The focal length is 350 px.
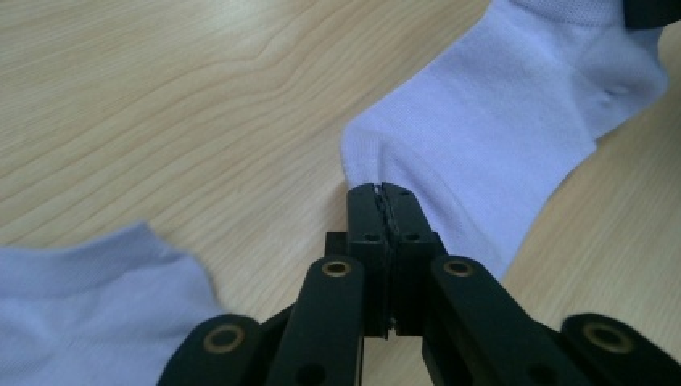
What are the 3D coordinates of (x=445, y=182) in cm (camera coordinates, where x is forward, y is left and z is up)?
(15.4, -4.6, 0.5)

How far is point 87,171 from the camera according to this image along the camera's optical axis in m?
0.150

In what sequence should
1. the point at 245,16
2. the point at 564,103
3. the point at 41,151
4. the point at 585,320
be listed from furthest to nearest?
the point at 245,16 > the point at 564,103 > the point at 41,151 > the point at 585,320

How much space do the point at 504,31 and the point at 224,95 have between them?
13.9 centimetres

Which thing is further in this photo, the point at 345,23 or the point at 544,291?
the point at 345,23

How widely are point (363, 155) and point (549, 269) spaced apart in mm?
101

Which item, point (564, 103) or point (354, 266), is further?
point (564, 103)

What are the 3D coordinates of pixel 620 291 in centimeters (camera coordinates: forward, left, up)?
(15.8, -12.8, -4.5)

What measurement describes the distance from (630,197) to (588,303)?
0.069m

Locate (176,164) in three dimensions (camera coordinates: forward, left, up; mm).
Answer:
(156, 74, 13)

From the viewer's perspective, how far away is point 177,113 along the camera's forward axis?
0.168 metres

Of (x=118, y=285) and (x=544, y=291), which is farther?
(x=544, y=291)

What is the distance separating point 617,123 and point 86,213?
26.1 cm

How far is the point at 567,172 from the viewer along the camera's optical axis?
17.7 centimetres

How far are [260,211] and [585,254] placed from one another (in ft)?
0.500

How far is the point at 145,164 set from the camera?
0.507 feet

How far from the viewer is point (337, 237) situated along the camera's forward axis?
0.321 feet

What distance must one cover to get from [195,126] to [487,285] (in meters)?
0.148

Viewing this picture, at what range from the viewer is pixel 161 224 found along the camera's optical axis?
14.4 centimetres

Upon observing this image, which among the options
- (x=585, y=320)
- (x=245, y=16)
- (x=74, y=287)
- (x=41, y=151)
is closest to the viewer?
(x=585, y=320)

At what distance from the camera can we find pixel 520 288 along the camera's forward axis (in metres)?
0.152

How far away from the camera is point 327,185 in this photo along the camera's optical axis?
0.531ft

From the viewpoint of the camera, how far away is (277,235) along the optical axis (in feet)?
0.487
